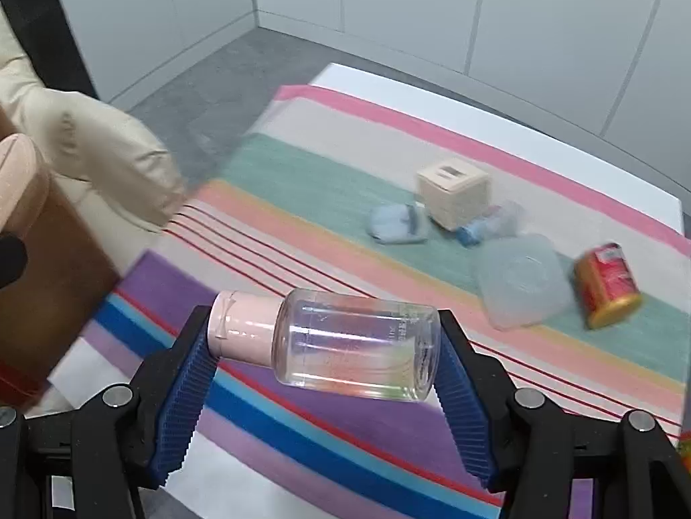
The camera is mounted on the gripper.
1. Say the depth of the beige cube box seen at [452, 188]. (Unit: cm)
34.8cm
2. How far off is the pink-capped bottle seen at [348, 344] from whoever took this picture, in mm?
98mm
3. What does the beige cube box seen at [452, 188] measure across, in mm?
65mm
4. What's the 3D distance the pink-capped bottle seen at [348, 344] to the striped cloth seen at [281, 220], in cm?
31.1cm
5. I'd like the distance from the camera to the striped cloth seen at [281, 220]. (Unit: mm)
405mm
